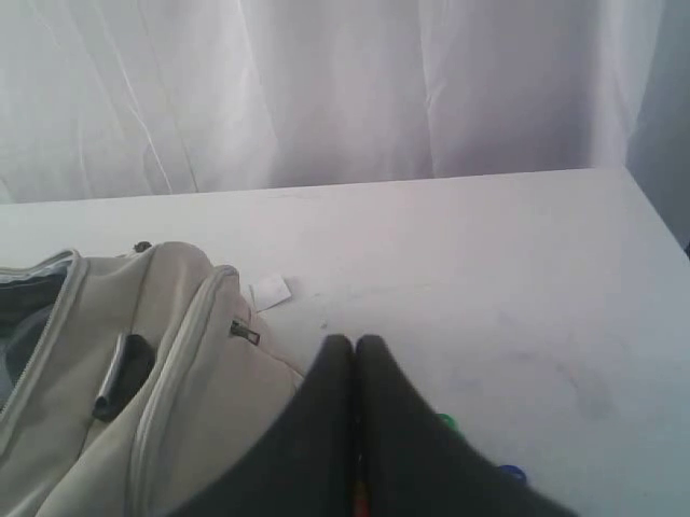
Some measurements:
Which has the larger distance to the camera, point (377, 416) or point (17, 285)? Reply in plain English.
It would be point (17, 285).
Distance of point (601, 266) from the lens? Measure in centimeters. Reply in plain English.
It's 58.1 cm away.
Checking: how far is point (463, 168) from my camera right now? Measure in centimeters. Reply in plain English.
Estimated at 85.2 cm.
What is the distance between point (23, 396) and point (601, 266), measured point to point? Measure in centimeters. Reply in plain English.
Straight line: 54.1 cm.
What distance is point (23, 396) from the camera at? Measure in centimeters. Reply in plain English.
27.9 cm.
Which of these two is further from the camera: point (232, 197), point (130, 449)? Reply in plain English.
point (232, 197)
